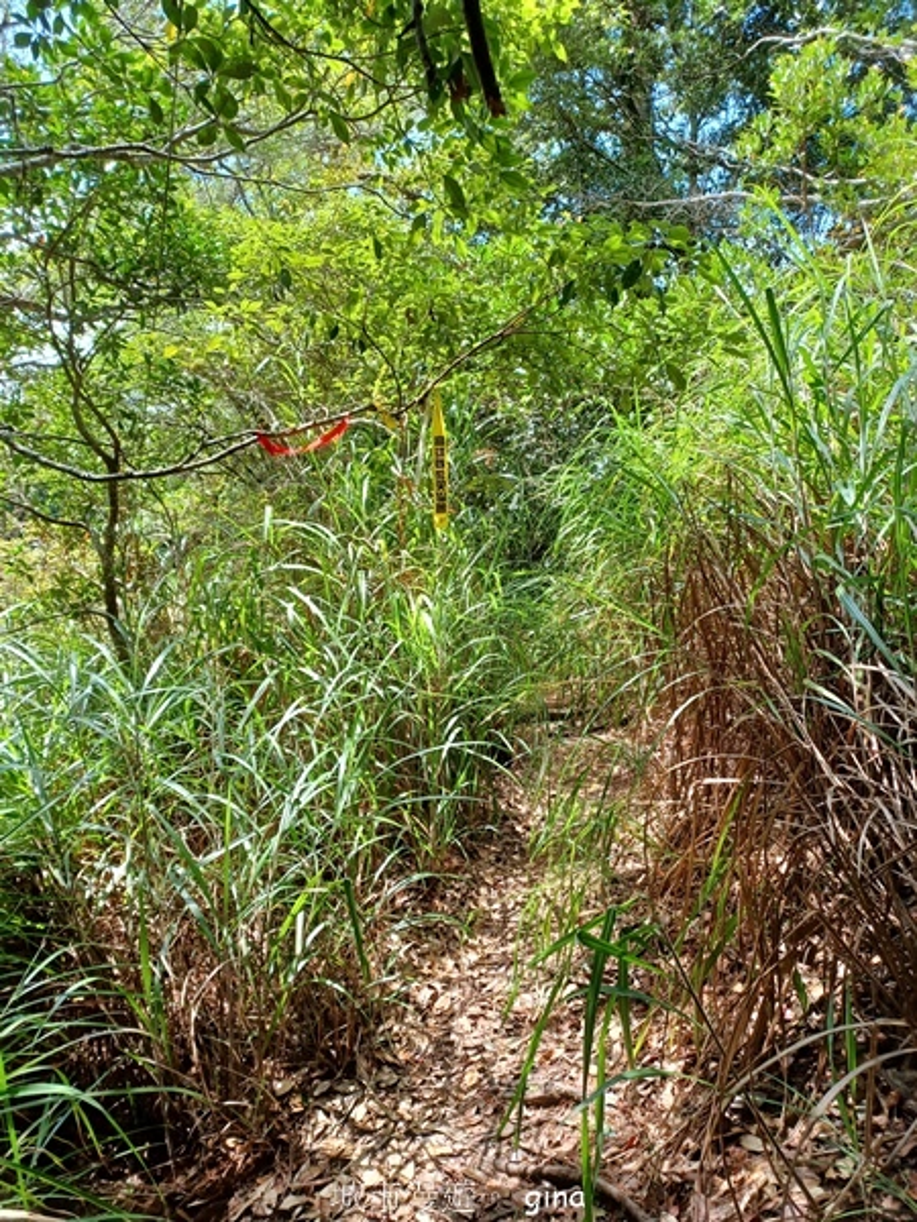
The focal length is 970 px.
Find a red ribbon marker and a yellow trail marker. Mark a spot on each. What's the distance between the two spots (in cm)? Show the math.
Red ribbon marker: at (308, 449), depth ≈ 233.9 cm
Yellow trail marker: at (439, 463), depth ≈ 233.5 cm
Gap in the image plane ≈ 31.7 cm
Depth gap = 233.9 − 233.5 = 0.4 cm
Straight-line distance = √(gap in the image plane² + depth gap²) = √(31.7² + 0.4²) = 31.7 cm
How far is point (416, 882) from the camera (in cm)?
205.2
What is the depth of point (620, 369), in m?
2.496
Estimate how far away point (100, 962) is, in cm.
163.2
